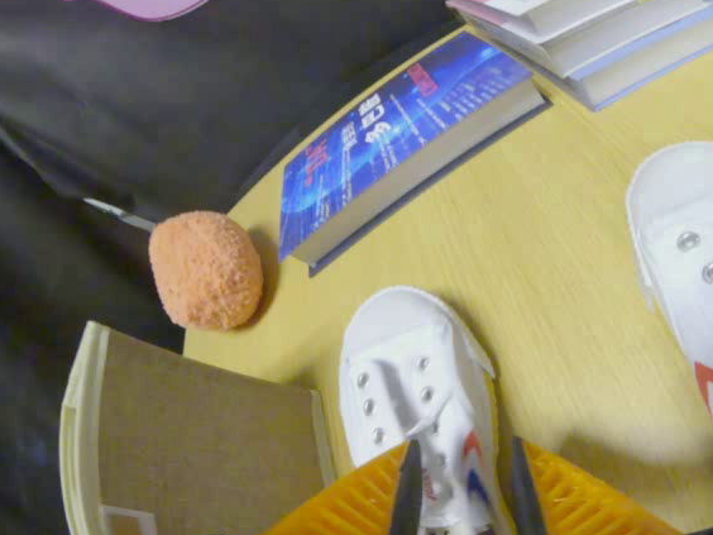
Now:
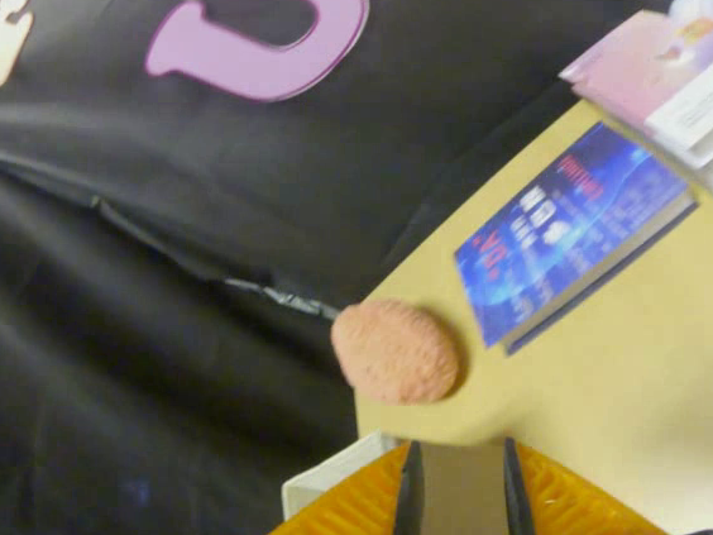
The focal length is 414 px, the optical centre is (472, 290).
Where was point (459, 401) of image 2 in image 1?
[264, 329]
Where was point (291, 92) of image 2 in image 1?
[176, 13]
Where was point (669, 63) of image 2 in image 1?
out of view
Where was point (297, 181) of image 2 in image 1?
[164, 99]
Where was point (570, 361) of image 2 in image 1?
[367, 279]
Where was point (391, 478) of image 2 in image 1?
on the gripper
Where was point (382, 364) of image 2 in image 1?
[178, 277]
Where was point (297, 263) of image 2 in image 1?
[154, 185]
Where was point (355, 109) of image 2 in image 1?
[231, 26]
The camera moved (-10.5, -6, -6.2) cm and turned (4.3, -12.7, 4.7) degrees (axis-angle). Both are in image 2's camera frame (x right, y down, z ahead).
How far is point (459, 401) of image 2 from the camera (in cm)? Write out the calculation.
In image 1: (264, 329)
Lens distortion: too large to triangulate
Estimated depth ≈ 47.0 cm
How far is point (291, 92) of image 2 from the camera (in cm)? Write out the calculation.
In image 1: (176, 13)
Lens distortion: too large to triangulate
Estimated depth ≈ 51.8 cm
